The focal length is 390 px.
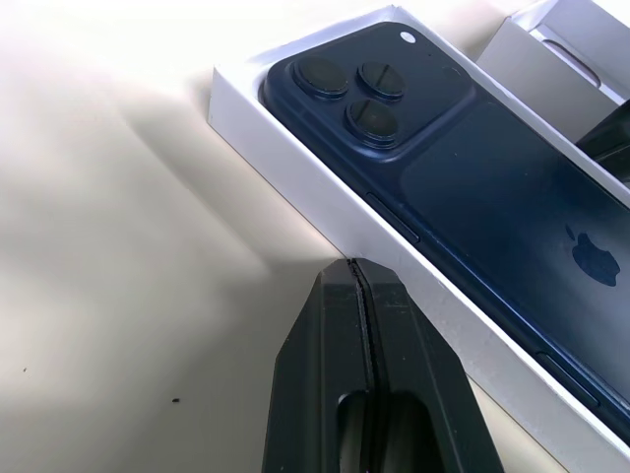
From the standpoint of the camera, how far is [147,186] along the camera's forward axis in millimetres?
102

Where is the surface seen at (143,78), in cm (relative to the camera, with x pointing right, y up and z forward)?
(-5.5, 5.1, 12.1)

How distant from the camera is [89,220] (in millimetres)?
93

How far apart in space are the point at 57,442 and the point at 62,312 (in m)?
0.026

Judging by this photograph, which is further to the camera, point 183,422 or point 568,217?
point 568,217

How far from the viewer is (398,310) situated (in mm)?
69

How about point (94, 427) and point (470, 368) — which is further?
point (470, 368)

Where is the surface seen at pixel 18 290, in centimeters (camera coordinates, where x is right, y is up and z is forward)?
(-6.4, -1.1, 8.1)

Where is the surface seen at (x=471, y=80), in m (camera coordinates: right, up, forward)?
(0.053, 0.054, 0.129)

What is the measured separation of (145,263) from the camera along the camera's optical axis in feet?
0.301

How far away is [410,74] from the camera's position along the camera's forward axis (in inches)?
4.72

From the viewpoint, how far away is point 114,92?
11.5cm

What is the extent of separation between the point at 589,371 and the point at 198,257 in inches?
3.69

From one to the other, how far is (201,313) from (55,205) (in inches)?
1.77

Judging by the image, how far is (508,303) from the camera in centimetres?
8.6

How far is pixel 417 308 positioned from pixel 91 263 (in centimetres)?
7.3

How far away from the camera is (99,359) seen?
3.11 inches

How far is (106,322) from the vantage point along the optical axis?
83 millimetres

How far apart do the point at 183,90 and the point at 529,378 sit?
0.126 m

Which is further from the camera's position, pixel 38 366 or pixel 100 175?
pixel 100 175
